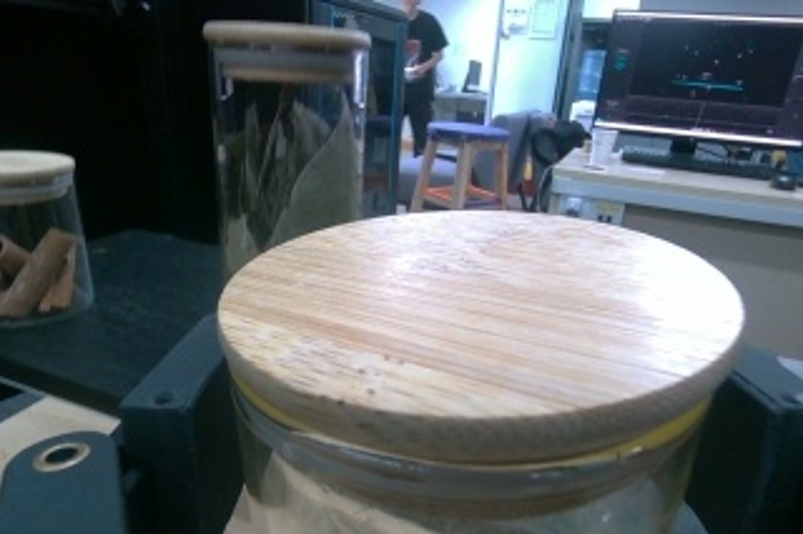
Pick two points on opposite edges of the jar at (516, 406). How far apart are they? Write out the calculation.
Real size: about 5.4 cm
Edges: (237, 406), (706, 406)
Size in pixels = 706 - 237 = 469 px
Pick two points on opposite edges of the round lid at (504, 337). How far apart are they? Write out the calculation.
Real size: about 6.0 cm
Edges: (224, 337), (739, 337)
Size in pixels = 739 - 224 = 515 px
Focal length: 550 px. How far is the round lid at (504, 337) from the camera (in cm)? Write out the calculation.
Distance = focal length * real size / size in pixels = 550 * 6.0 / 515 = 6.4 cm
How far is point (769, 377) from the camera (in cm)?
7.3
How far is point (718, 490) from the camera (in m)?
0.077
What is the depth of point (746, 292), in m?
1.375
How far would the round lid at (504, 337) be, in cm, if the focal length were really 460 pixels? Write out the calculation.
Distance = focal length * real size / size in pixels = 460 * 6.0 / 515 = 5.4 cm
